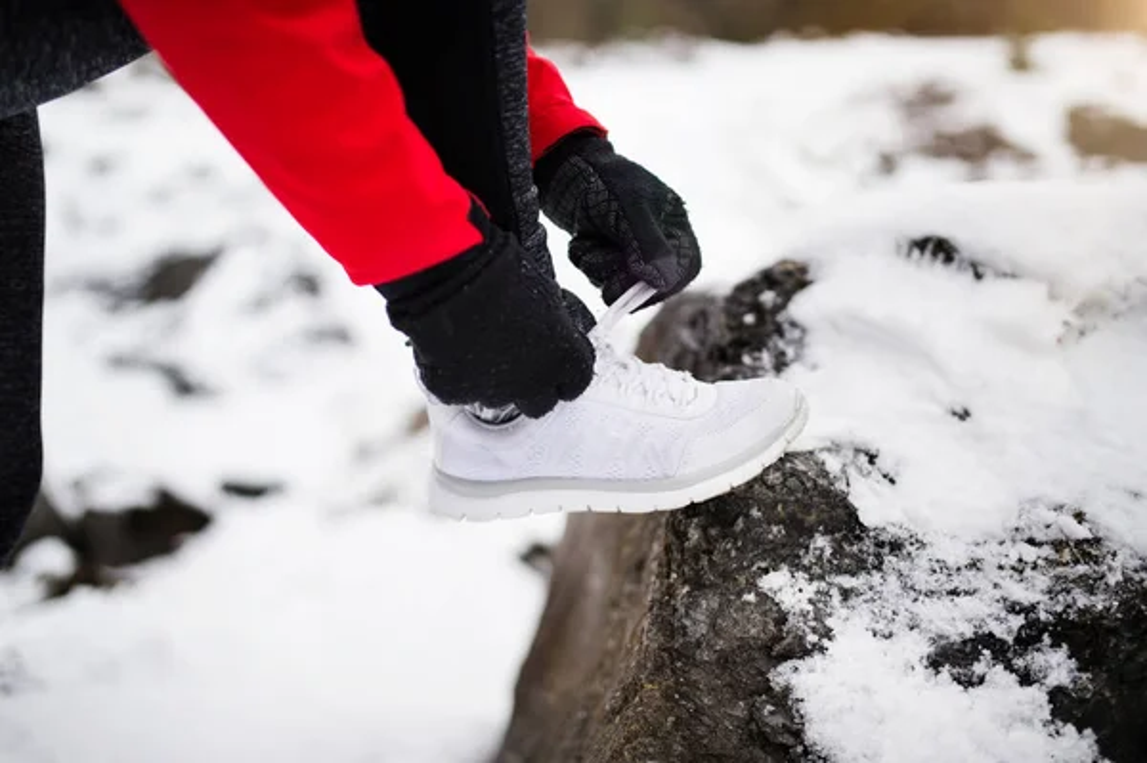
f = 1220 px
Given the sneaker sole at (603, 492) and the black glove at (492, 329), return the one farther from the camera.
Probably the sneaker sole.
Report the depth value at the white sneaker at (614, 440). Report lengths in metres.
Close to 0.959 metres.
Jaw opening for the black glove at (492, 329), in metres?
0.107 metres, roughly.
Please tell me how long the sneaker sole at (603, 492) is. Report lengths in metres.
That's around 0.300 metres.
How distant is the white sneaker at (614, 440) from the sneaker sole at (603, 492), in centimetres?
That's roughly 4.4 centimetres.
